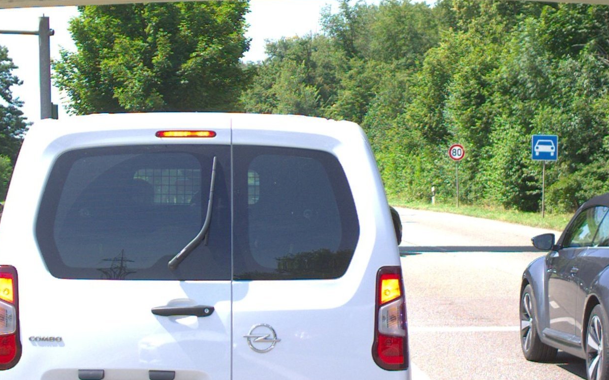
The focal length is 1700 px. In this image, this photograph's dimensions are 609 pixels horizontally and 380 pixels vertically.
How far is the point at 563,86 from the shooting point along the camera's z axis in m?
59.1

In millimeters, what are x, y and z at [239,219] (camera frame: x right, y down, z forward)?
(-257, 115, 6636)

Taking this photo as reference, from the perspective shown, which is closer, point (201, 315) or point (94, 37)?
point (201, 315)

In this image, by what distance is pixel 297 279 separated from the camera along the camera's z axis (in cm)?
661

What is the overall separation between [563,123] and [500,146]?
1284cm

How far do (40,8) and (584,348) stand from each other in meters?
28.0

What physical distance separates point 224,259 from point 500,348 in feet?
30.9

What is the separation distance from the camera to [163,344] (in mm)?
6596

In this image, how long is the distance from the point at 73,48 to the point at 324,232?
137 feet

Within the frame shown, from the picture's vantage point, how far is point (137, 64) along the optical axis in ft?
154

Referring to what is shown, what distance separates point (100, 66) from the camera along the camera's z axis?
4850cm

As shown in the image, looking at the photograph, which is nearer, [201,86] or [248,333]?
[248,333]

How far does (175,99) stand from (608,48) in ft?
57.3

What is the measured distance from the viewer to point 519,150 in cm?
6669

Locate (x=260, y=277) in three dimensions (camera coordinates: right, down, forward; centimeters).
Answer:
(-17, 34, 658)

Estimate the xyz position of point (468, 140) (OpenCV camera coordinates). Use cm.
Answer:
(721, -216, 7487)

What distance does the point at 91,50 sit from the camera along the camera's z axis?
163 feet

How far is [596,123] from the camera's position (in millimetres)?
56814

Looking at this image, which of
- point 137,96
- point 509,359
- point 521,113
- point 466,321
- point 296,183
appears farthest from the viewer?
point 521,113

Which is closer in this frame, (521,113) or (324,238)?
(324,238)

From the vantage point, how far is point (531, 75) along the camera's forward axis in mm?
59676

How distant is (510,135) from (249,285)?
62707mm

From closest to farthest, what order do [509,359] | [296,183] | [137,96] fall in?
[296,183] < [509,359] < [137,96]
